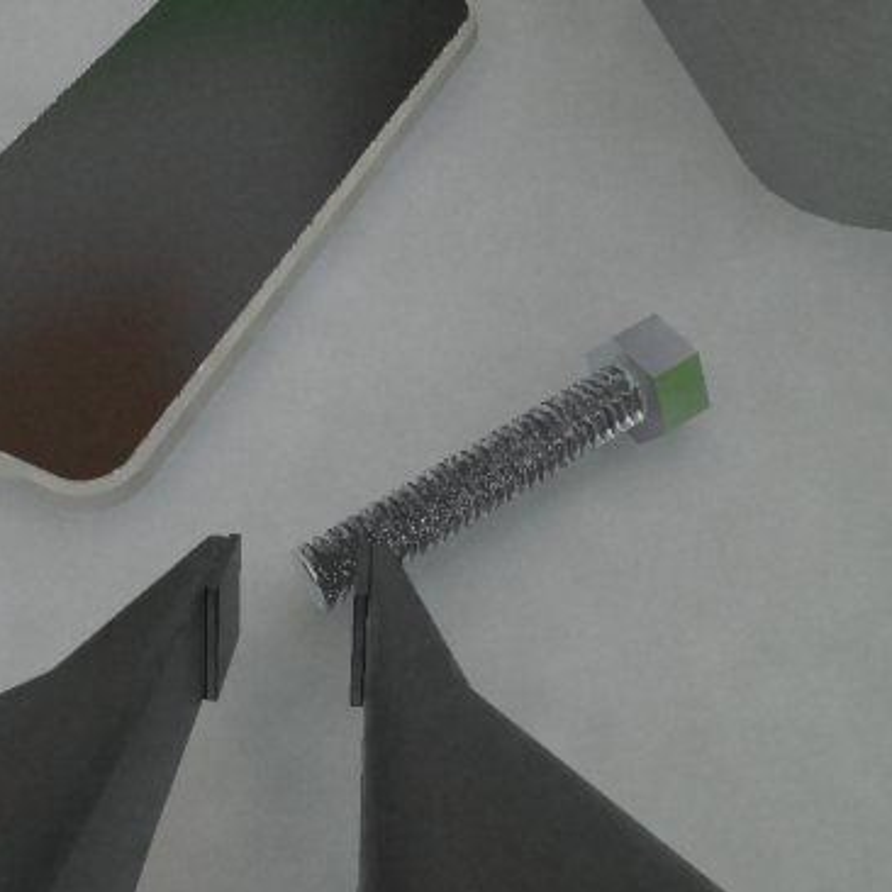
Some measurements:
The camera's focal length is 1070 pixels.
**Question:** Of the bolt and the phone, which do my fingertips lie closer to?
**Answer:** bolt

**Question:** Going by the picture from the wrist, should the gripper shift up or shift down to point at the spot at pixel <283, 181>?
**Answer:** up

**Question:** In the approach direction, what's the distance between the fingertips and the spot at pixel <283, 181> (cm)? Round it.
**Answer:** 7

